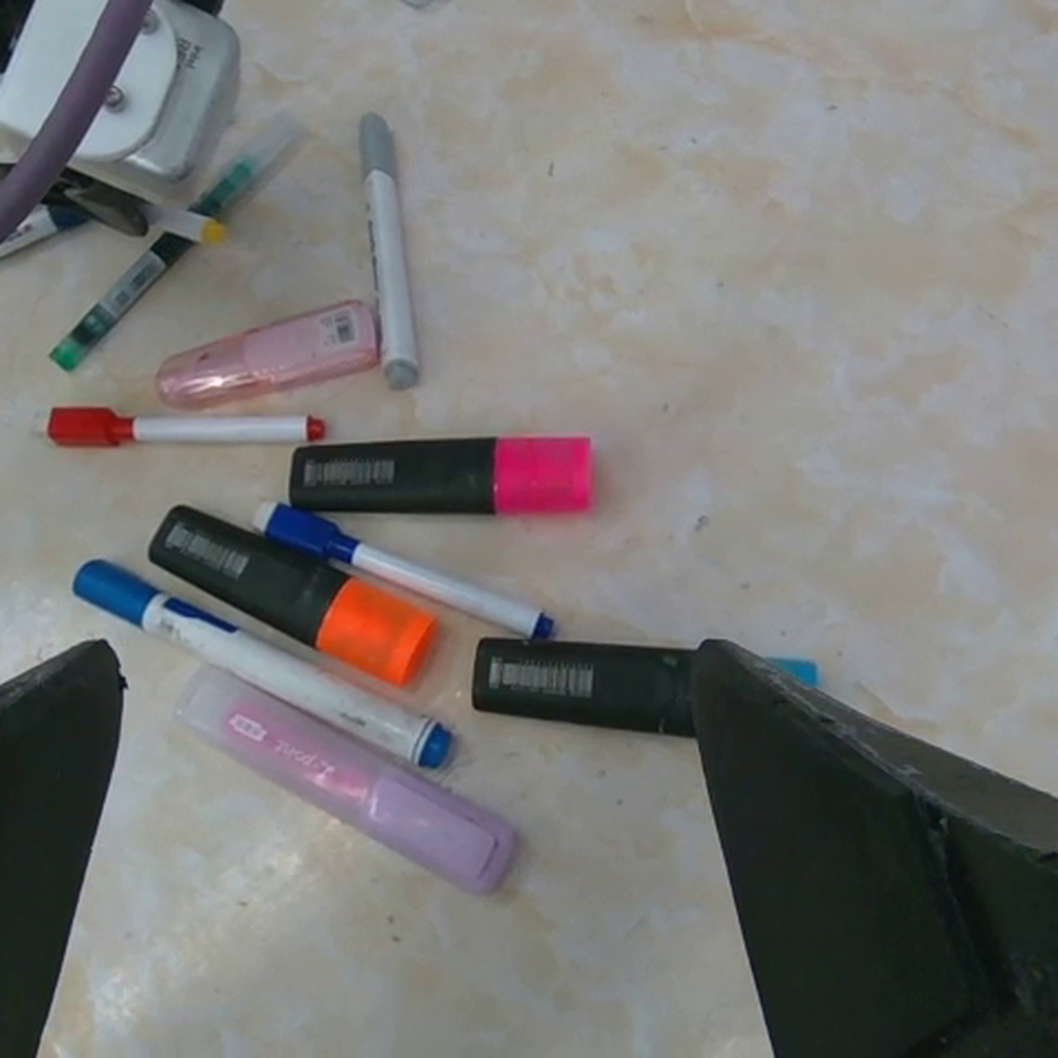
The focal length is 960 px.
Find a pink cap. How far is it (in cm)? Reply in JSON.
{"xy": [543, 463], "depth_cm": 32.0}
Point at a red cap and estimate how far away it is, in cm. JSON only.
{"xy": [82, 428], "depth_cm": 35.5}
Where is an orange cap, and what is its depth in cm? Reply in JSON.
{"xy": [373, 629], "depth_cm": 31.1}
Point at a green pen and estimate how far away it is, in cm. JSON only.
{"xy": [252, 166], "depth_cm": 39.4}
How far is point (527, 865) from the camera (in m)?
0.297
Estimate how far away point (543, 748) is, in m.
0.307
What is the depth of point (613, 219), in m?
0.366
